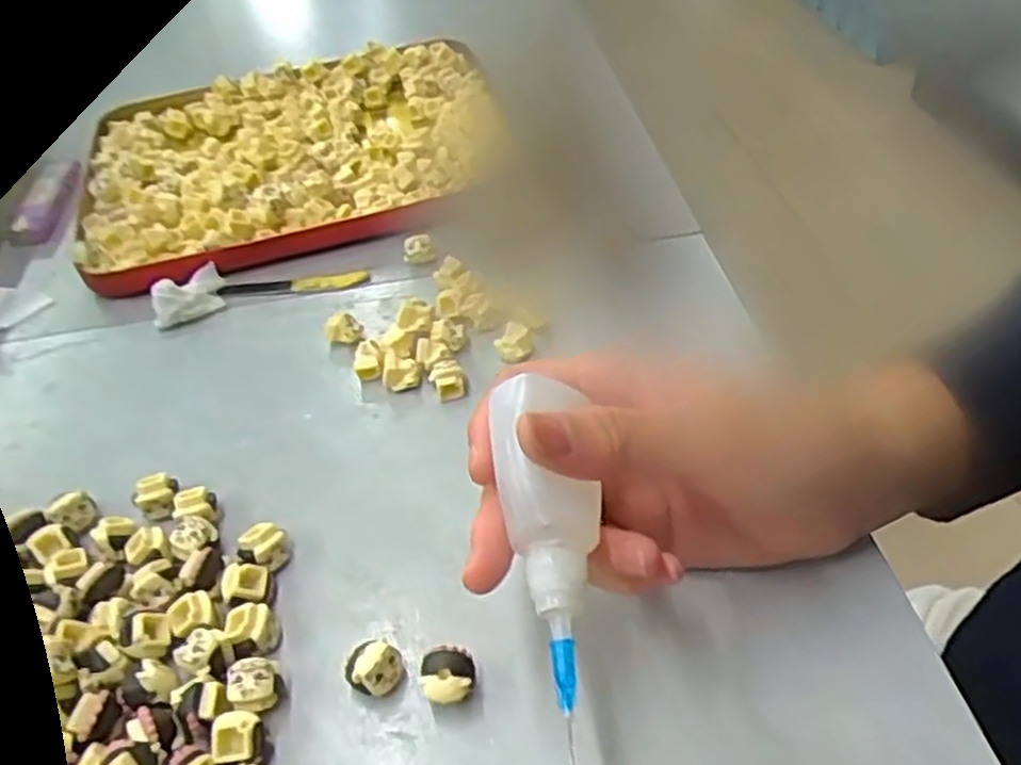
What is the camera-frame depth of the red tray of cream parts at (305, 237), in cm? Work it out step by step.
Opposite edges: (89, 154), (479, 62)
True size across the line of sight ≈ 24.1 cm
Size in the image = √((479 − 89)² + (154 − 62)²) = 401 px
Focal length ≈ 840 px
Depth = focal length × true size ÷ size in the image = 840 × 24.1 ÷ 401 = 50.5 cm
